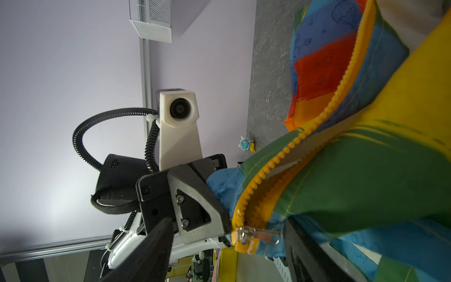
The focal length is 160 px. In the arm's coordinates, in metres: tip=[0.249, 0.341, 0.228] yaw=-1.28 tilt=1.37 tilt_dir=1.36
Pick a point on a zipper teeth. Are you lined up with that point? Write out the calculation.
Zipper teeth: pixel (342, 90)
Spot straight below the gripper: (225, 226)
Offset right in the picture ≈ 0.029 m
Offset up in the picture ≈ 0.072 m
Picture right, in the arm's axes = (cos(yaw), sin(yaw)) = (cos(-1.28), sin(-1.28)) = (0.287, -0.958)
Picture up, in the arm's axes = (-sin(yaw), cos(yaw)) = (0.958, 0.287)
Move = offset right · picture right + offset up · picture up = 0.029 · (0.287, -0.958) + 0.072 · (0.958, 0.287) = (0.077, -0.007) m
Goal = tip + move = (0.249, 0.341) + (0.077, -0.007) = (0.326, 0.334) m
Length of the move = √(0.077² + (-0.007)²) = 0.077 m
Lined up (within 0.02 m)? 0.077 ≥ 0.02, so no
